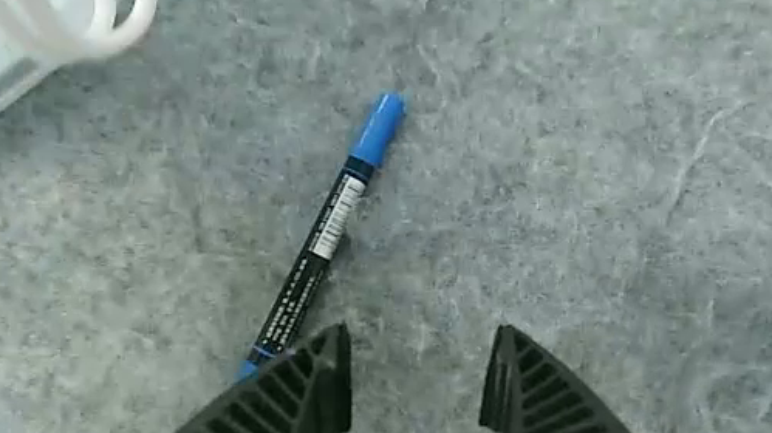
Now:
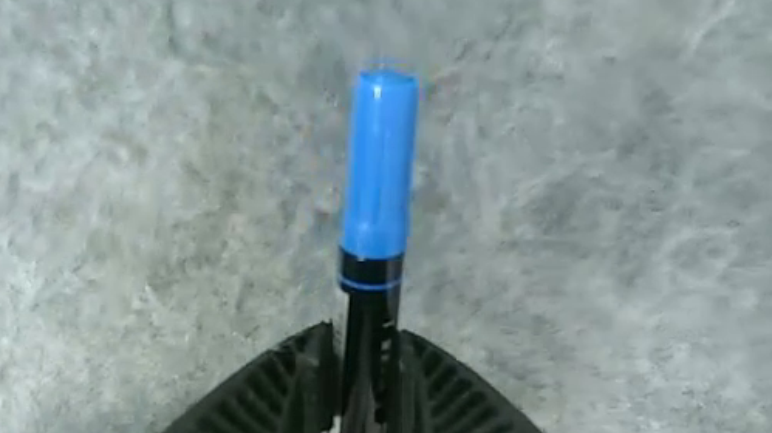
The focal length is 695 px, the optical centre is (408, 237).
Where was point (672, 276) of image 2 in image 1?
[714, 420]
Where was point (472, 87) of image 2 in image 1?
[472, 247]
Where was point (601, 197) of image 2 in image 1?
[619, 343]
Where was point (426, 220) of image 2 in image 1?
[441, 382]
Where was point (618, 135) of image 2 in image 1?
[623, 278]
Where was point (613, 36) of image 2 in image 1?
[600, 187]
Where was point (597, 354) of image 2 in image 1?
out of view
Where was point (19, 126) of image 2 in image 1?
[59, 327]
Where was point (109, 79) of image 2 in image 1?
[142, 276]
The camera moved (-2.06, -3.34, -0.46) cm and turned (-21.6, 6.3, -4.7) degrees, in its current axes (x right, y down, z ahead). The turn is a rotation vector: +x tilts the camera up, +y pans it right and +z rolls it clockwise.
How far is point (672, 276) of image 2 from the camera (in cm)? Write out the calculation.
In image 1: (714, 420)
Lens distortion: small
With the camera's turn undone = (714, 420) rotated by (21.6, -6.3, 4.7) degrees = (614, 171)
Shift in y = 171 - 276 = -105 px
Pixels from centre = 171 - 237 = -66 px
Depth = (focal length * move down - pixels from centre * move ahead) / shift = (695 * (-3.34) - (-66) * (-0.46)) / (-105) = (-2321.3 - 30.36) / (-105) = -2351.66 / (-105) = 22.4 cm
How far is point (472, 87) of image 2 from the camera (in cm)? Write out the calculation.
In image 1: (472, 247)
Lens distortion: small
With the camera's turn undone = (472, 247) rotated by (21.6, -6.3, 4.7) degrees = (407, -24)
Shift in y = -24 - 87 = -111 px
Pixels from centre = -24 - 237 = -261 px
Depth = (focal length * move down - pixels from centre * move ahead) / shift = (695 * (-3.34) - (-261) * (-0.46)) / (-111) = (-2321.3 - 120.06) / (-111) = -2441.36 / (-111) = 22.0 cm
